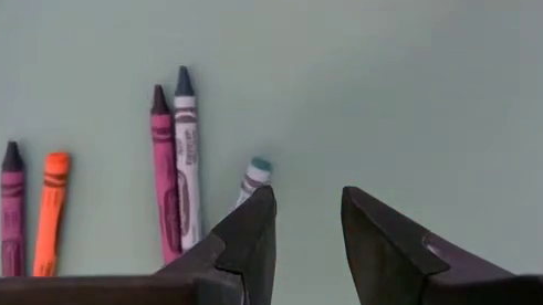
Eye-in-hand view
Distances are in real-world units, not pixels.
dist point (11, 77) to point (357, 40): 14.7cm
estimated depth of point (357, 40): 13.7cm
point (11, 77) depth: 15.3cm
point (272, 174) depth from viewpoint: 14.7cm
3D distance between point (256, 149) and point (405, 169): 6.0cm
point (188, 243) z-depth: 14.9cm
point (530, 154) distance from viewpoint: 13.5cm
